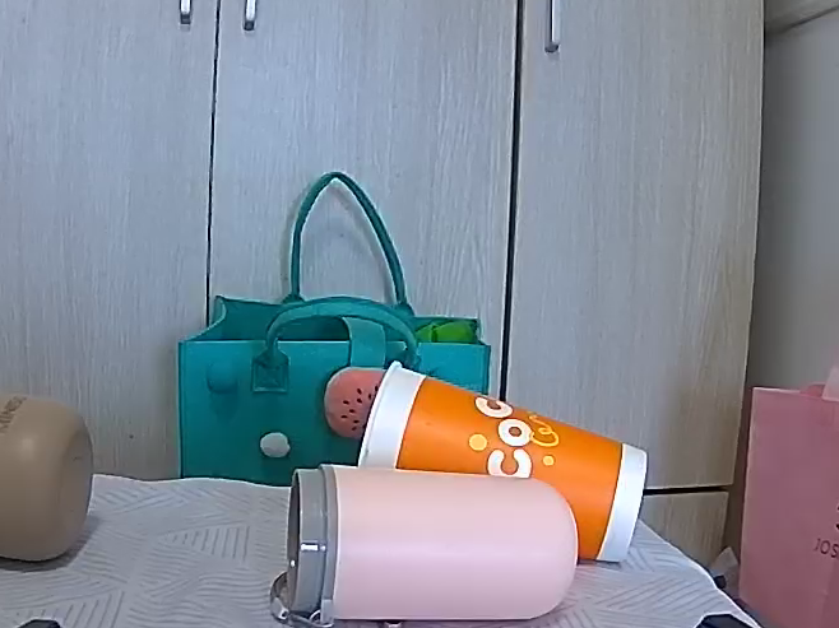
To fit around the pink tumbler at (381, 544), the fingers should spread 58mm.
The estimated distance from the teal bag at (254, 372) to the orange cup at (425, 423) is 451mm.
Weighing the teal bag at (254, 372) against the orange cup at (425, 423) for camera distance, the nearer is the orange cup.
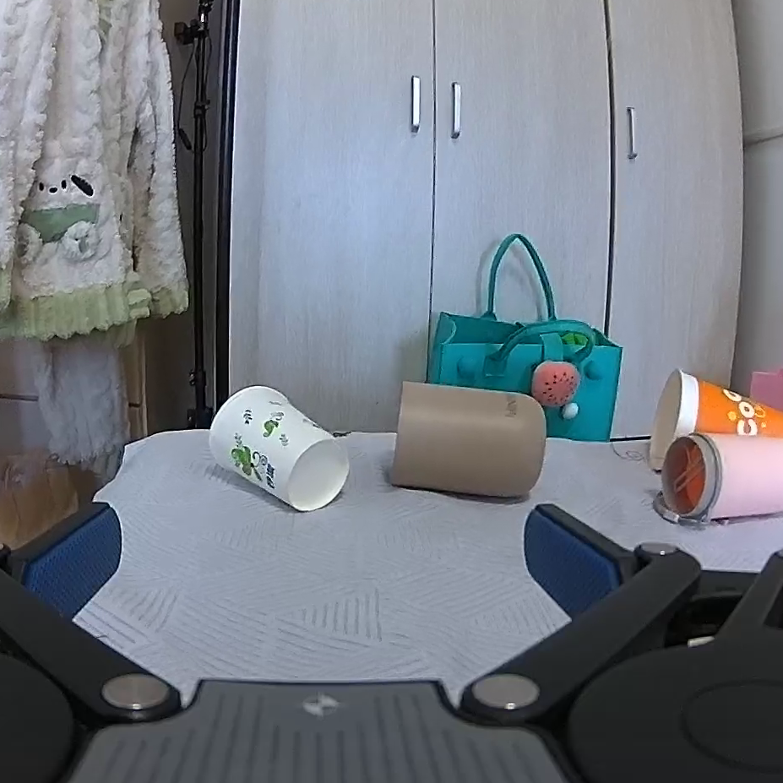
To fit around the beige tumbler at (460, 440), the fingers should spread 73mm.
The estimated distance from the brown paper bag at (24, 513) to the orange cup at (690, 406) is 962mm.
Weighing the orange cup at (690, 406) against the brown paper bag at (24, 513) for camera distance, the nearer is the orange cup.
